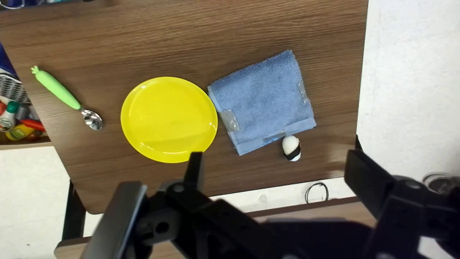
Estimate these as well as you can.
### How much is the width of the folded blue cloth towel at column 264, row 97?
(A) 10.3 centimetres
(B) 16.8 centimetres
(B)

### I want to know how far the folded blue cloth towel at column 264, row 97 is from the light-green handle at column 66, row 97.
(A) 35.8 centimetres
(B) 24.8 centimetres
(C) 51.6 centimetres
(A)

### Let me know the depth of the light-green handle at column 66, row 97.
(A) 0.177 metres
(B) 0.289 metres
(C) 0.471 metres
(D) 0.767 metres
(C)

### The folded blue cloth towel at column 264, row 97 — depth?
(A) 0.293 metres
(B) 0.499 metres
(B)

